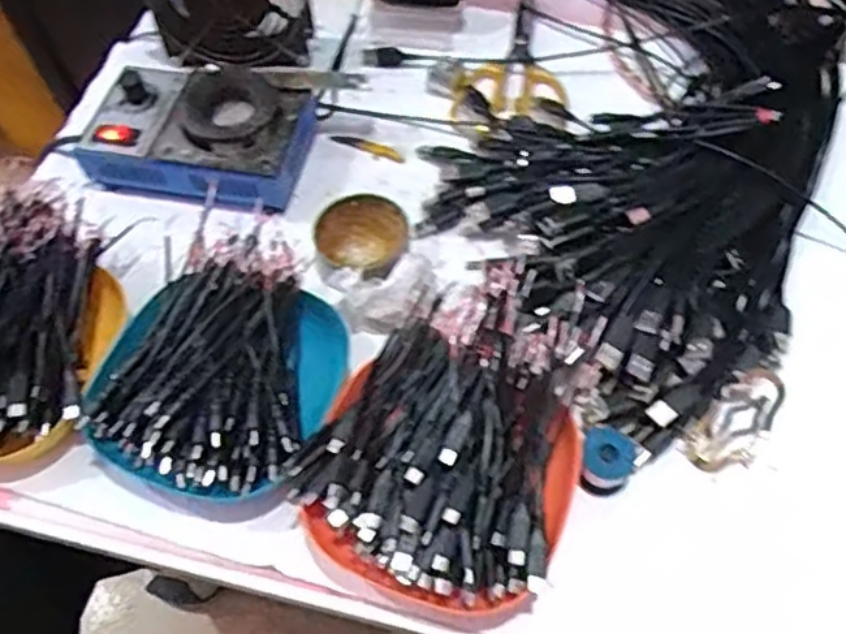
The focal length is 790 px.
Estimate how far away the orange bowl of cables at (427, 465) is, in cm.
43.9
